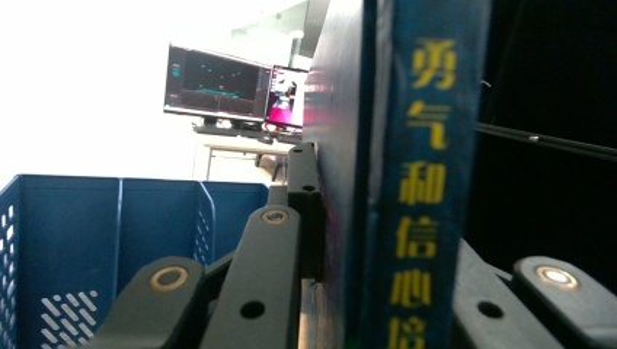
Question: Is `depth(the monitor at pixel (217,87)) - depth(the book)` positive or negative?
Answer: positive

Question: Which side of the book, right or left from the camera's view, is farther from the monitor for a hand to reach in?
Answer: right

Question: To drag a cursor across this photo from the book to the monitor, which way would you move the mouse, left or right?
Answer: left

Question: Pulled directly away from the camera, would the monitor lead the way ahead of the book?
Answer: yes

